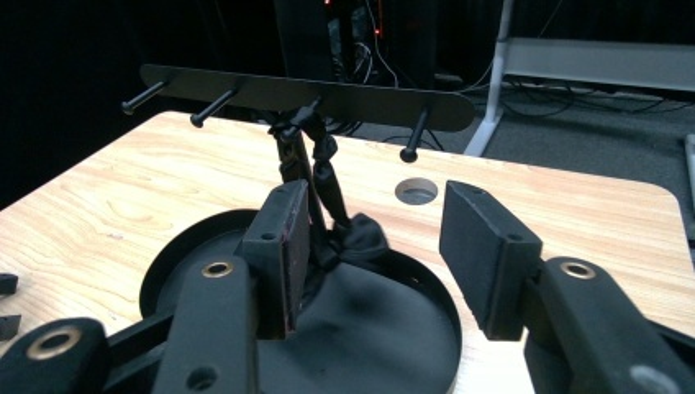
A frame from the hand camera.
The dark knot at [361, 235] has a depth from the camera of 0.285 m.
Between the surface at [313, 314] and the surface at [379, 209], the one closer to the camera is the surface at [313, 314].
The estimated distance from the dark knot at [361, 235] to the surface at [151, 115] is 1.359 m.
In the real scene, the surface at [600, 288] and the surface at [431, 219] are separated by 0.323 m, point to point.
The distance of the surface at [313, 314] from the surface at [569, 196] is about 0.292 m.
